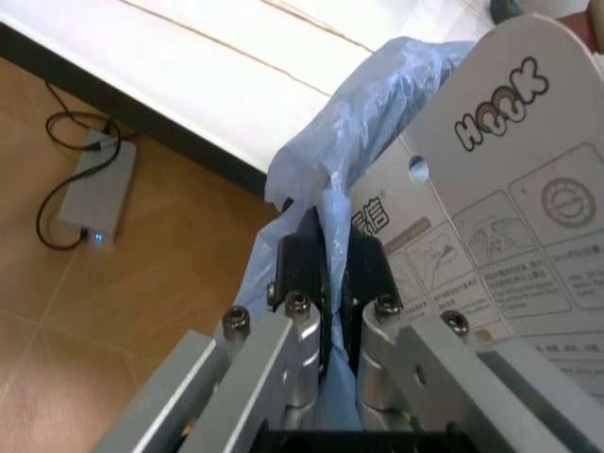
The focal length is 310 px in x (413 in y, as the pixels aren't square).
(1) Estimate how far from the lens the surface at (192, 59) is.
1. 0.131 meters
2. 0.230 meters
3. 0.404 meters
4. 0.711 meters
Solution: 2. 0.230 meters
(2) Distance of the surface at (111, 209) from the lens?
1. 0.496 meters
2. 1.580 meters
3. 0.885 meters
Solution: 3. 0.885 meters
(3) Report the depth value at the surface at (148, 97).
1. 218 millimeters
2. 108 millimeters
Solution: 1. 218 millimeters
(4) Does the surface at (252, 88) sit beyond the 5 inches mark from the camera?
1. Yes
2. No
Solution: 1. Yes
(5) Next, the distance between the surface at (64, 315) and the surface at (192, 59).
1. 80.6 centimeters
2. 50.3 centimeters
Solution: 1. 80.6 centimeters
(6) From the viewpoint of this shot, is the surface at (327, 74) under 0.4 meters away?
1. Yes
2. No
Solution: 1. Yes
